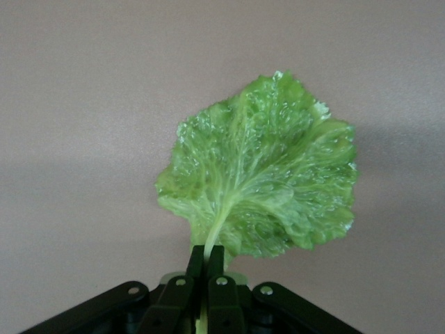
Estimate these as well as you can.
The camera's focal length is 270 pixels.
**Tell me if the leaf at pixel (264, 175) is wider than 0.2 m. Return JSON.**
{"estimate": false}

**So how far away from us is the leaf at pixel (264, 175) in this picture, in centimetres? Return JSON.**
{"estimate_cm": 16.1}

